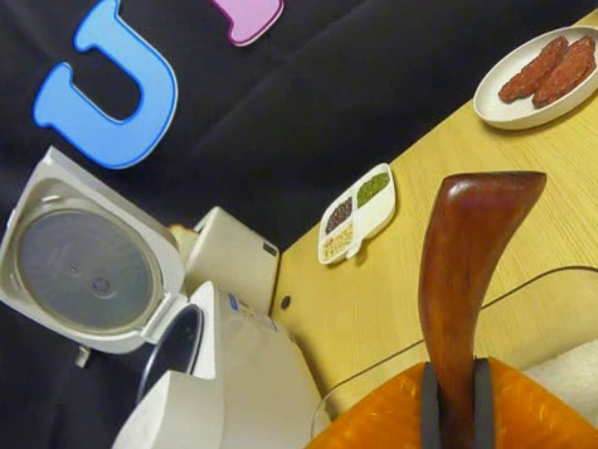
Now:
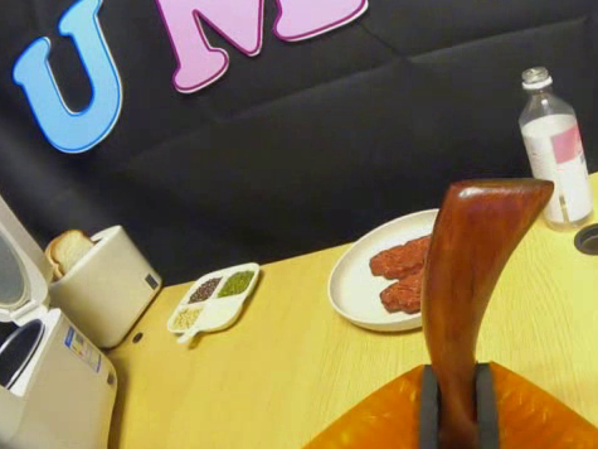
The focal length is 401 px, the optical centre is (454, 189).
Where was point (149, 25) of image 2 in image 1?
[183, 1]
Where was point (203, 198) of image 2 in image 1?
[296, 139]
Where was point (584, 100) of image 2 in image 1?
out of view
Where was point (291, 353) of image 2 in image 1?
hidden
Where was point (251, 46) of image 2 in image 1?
out of view
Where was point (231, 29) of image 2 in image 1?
out of view
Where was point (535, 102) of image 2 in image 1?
out of view
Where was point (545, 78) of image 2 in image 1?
out of view
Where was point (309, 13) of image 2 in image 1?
out of view
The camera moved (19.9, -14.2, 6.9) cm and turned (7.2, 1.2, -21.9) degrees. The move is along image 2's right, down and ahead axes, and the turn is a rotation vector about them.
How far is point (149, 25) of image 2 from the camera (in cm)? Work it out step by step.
Match in image 1: (183, 1)
Lens distortion: too large to triangulate
Depth by eye ≈ 47.7 cm
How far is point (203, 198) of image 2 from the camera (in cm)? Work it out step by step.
Match in image 1: (296, 139)
Lens distortion: too large to triangulate
Depth by eye ≈ 63.6 cm
